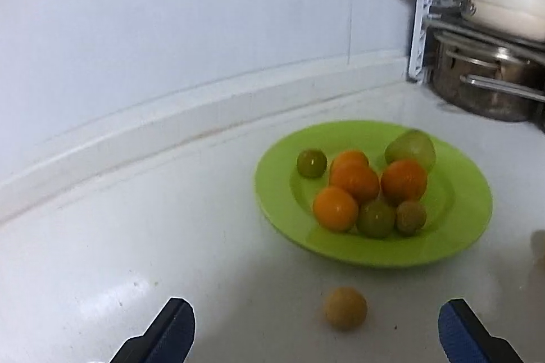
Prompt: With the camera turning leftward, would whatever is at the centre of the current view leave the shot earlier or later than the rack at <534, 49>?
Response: later

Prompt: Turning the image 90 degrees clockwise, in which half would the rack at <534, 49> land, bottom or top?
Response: bottom

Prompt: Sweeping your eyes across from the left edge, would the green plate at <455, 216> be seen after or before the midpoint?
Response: after

